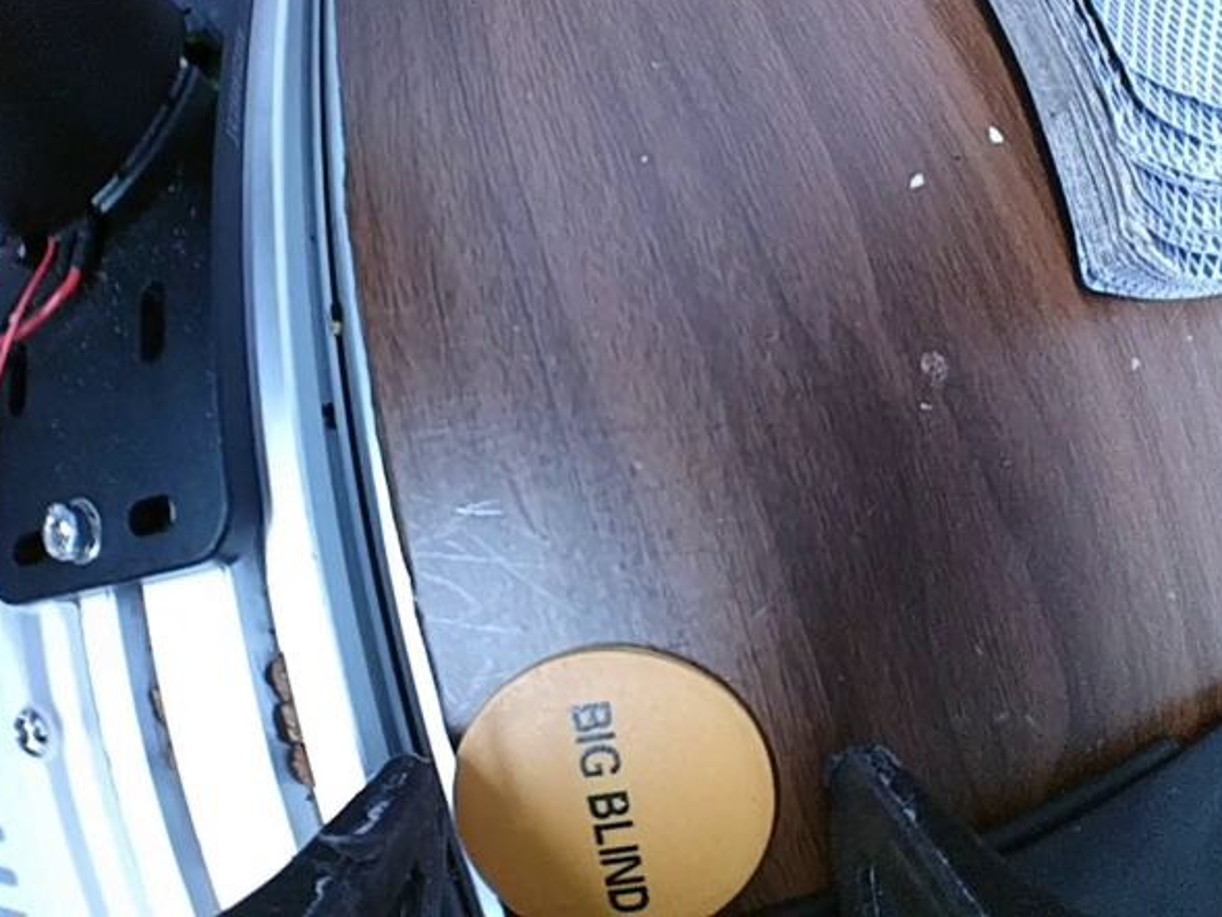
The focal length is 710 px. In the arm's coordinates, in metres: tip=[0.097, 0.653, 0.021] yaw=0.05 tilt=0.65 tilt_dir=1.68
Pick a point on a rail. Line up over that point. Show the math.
Rail: at (295, 442)
Where the gripper would land: (637, 788)
Error right in the picture ≈ -0.056 m
Error up in the picture ≈ 0.053 m
Picture right, in the arm's axes = (cos(yaw), sin(yaw)) = (cos(0.05), sin(0.05)) = (0.999, 0.050)
Picture up, in the arm's axes = (-sin(yaw), cos(yaw)) = (-0.050, 0.999)
Move = error right × picture right + error up × picture up = -0.056 × (0.999, 0.050) + 0.053 × (-0.050, 0.999) = (-0.059, 0.050) m
Target = tip + move = (0.097, 0.653) + (-0.059, 0.050) = (0.038, 0.703) m
Distance to move = √((-0.059)² + 0.050²) = 0.077 m
Already lined up (within 0.02 m)? 0.077 ≥ 0.02, so no
